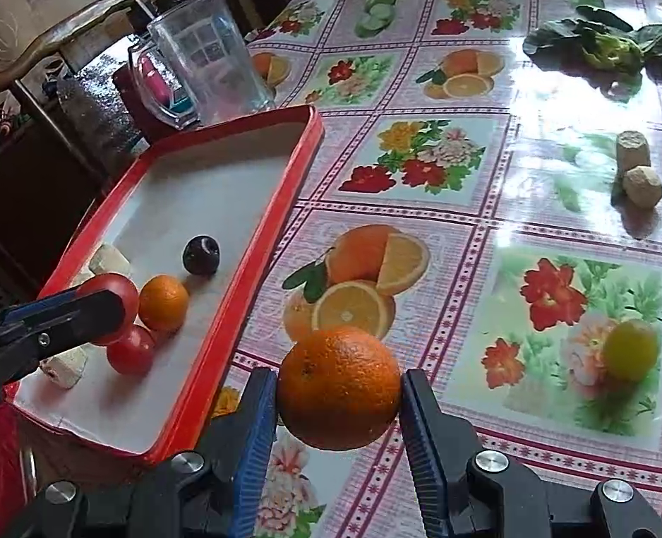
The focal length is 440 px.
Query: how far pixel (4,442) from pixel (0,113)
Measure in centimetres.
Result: Straight line: 111.1 cm.
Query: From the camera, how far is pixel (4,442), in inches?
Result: 20.2 in.
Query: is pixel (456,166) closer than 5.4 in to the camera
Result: no
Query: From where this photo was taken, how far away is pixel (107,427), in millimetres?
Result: Close to 230 mm.
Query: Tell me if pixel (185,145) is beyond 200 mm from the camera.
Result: yes
